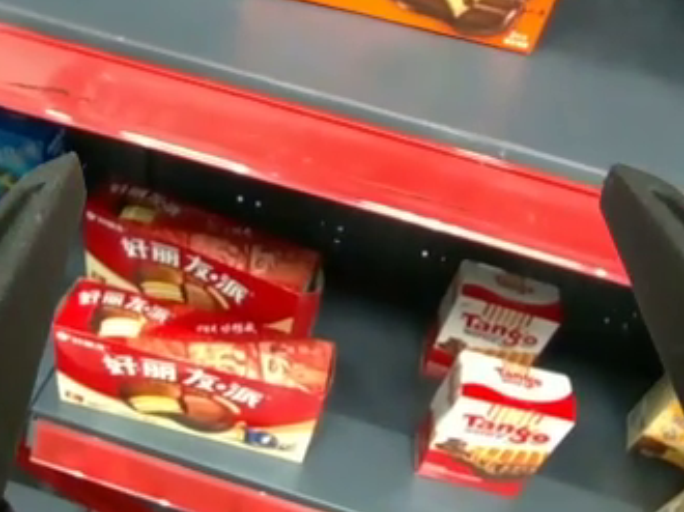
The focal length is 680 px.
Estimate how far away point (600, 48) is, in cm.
41.0
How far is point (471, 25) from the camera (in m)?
0.38
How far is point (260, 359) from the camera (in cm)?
55.4
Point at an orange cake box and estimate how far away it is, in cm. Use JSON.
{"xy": [498, 425], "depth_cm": 57.3}
